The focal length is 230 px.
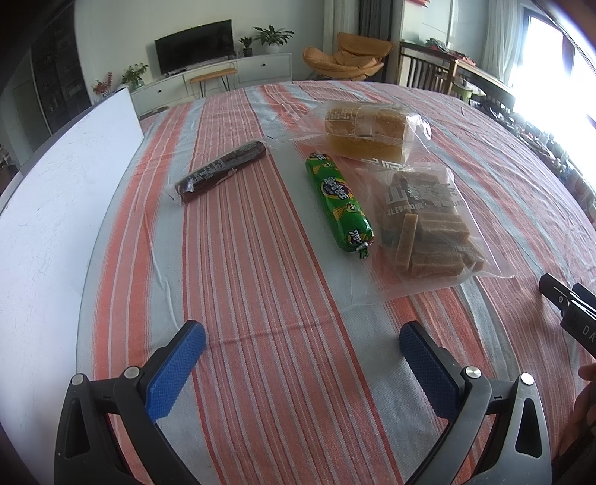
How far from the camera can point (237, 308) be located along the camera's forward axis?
0.121 meters

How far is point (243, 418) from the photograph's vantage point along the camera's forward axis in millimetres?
88

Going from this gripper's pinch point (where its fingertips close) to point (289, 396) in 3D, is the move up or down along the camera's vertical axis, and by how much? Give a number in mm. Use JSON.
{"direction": "down", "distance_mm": 32}

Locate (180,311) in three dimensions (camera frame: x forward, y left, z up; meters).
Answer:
(0.119, 0.071, -0.033)

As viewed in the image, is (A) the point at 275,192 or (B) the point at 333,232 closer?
(B) the point at 333,232

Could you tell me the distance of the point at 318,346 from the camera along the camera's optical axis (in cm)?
11.0

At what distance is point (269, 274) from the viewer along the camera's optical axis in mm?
134

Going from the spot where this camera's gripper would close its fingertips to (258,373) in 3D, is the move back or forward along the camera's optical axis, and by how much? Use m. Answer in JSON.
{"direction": "back", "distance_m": 0.029}

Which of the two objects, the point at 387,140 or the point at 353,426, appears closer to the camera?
the point at 353,426

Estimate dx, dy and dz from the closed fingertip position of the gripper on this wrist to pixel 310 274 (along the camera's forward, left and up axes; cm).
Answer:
(0.4, -0.6, 2.4)

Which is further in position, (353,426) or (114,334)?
(114,334)

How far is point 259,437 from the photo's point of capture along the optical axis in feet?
0.270

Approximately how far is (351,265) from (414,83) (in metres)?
2.471

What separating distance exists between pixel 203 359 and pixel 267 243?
0.081 m

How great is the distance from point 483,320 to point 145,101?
3.020 m

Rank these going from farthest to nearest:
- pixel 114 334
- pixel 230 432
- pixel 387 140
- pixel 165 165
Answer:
pixel 165 165 → pixel 387 140 → pixel 114 334 → pixel 230 432

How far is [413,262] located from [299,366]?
0.283 feet

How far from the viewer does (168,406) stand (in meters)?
0.063

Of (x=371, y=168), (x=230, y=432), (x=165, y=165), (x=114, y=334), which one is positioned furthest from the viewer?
(x=165, y=165)

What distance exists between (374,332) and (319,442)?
64 millimetres

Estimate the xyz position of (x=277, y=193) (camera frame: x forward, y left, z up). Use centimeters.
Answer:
(17.6, 1.9, 5.0)

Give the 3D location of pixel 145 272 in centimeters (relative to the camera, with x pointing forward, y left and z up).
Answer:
(13.4, 11.0, -1.1)

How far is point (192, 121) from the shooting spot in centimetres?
28.9

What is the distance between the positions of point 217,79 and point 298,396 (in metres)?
2.774

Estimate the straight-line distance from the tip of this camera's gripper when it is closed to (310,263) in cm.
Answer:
3.2

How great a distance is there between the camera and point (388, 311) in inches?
4.72

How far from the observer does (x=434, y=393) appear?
6.6 cm
